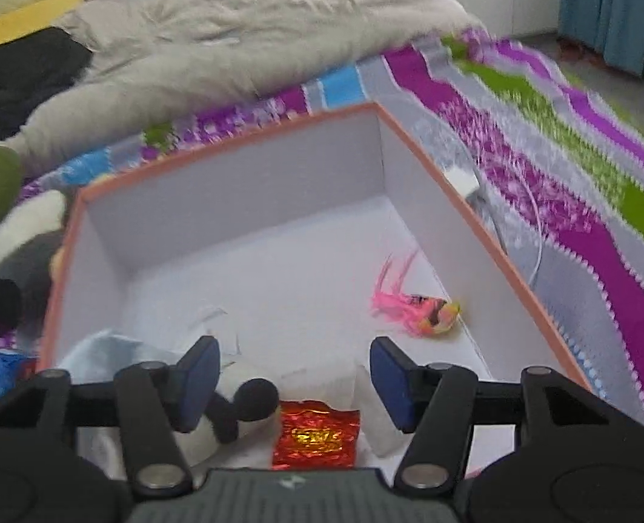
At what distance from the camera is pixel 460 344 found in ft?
1.155

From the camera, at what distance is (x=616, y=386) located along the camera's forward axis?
291 millimetres

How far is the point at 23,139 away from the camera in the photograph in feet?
1.855

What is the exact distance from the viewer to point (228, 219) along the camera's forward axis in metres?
0.464

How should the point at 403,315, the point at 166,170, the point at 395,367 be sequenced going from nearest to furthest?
the point at 395,367 < the point at 403,315 < the point at 166,170

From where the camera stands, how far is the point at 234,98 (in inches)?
24.96

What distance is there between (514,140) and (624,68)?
1782 millimetres

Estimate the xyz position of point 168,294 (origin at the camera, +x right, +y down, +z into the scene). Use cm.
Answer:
(-15.6, 3.5, 44.2)

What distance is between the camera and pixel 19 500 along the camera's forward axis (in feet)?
0.144

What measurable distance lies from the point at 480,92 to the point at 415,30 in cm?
22.0

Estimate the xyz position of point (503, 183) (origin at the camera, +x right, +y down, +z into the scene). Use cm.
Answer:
(20.4, -8.5, 47.3)

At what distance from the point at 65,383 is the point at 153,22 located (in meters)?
1.071

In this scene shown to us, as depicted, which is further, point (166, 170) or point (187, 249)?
point (187, 249)

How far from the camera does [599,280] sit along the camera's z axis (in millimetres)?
356

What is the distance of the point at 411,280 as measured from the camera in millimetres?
407

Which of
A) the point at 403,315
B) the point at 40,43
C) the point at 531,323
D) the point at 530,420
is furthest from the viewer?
the point at 40,43

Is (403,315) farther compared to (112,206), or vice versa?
(112,206)

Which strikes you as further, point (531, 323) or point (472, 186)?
point (472, 186)

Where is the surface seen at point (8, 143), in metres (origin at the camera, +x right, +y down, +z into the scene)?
(-0.488, -0.179, 0.560)

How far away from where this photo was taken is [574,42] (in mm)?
1870

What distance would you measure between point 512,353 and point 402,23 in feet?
2.239

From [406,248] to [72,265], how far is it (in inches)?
12.08

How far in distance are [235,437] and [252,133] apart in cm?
27.0
